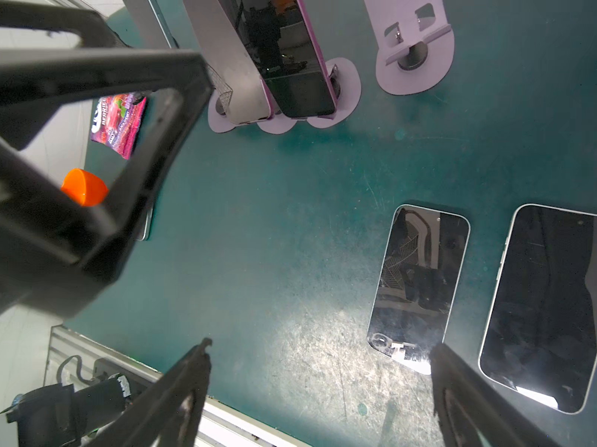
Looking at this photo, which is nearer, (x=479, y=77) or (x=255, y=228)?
(x=479, y=77)

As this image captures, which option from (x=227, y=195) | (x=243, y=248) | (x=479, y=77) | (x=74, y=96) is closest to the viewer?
(x=74, y=96)

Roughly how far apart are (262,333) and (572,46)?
0.432 metres

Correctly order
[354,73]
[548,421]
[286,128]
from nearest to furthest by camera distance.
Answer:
[548,421] → [354,73] → [286,128]

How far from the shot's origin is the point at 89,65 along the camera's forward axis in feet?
0.230

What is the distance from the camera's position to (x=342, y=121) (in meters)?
0.308

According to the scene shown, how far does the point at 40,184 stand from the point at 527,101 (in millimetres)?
327

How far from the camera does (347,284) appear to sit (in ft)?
0.951

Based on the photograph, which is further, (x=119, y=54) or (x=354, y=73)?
(x=354, y=73)

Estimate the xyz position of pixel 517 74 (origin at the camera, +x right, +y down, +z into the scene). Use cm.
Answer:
(20.8, -13.3, 21.7)

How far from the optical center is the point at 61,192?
7.6 cm

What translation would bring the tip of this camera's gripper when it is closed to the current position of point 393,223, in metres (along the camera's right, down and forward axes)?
(0.096, -0.048, 0.167)

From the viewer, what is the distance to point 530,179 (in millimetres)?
208

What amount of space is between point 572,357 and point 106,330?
70.2 centimetres

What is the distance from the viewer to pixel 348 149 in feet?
0.991

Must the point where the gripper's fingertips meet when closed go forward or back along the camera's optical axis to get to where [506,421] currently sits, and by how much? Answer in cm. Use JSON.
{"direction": "back", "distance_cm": 3.8}

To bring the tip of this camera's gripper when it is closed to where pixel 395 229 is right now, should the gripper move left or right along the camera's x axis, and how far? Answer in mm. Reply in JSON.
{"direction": "right", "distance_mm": 97}

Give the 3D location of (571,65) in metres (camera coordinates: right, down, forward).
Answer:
(0.241, -0.131, 0.197)

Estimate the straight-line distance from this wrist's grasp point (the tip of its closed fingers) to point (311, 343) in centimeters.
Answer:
23.0

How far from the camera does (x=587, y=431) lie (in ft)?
0.589

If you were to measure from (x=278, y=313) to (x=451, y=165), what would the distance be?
10.30 inches

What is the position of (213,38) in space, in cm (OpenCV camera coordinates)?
(-9.2, -19.2, 28.1)

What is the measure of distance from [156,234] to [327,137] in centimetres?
36.2

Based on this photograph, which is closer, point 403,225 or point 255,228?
point 403,225

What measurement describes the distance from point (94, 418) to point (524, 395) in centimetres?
55.4

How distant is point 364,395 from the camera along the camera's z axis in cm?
27.1

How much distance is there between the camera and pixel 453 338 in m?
0.231
